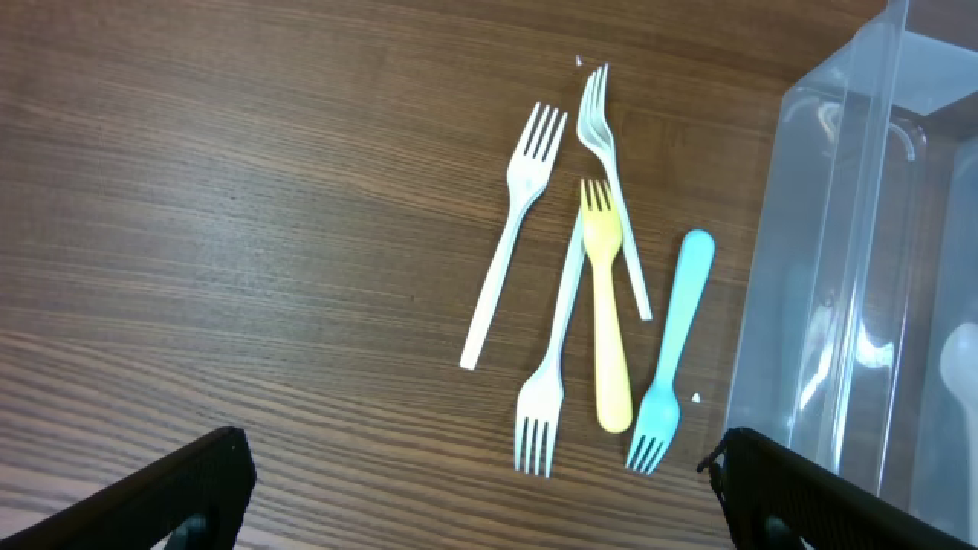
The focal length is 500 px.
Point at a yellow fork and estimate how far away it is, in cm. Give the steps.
Pixel: (599, 213)
Edges: (598, 182), (618, 432)
Size in the image = sqrt((618 - 598)^2 + (432 - 182)^2) = 251 px
Real size: about 15.6 cm
Distance from the camera = focal length * real size / size in the image = 500 * 15.6 / 251 = 31.1 cm
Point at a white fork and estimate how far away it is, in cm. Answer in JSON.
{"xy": [531, 165], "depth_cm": 31.7}
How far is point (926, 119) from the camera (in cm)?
33.8
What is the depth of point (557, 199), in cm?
31.8
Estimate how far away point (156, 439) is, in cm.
28.1
